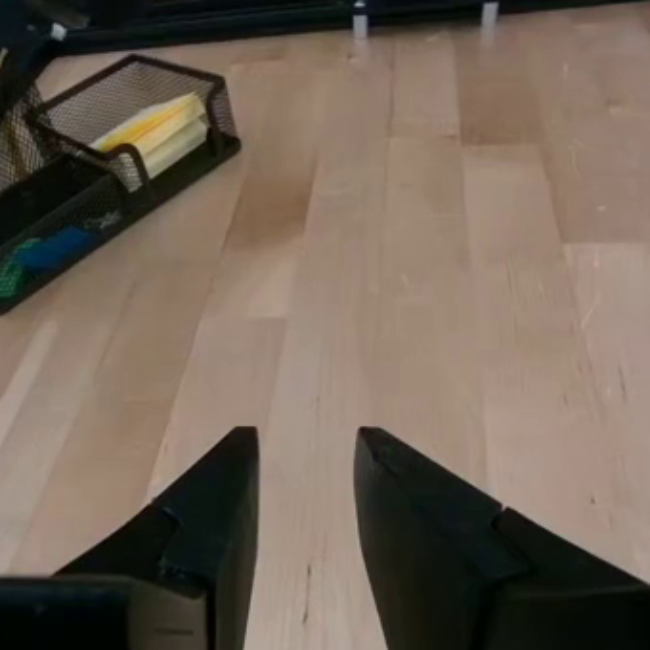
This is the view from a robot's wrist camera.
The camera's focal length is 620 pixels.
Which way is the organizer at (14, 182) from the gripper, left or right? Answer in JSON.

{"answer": "left"}

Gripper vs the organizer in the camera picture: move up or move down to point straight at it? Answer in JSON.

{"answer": "up"}

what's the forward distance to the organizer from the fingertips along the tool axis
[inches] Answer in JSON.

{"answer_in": 12.5}

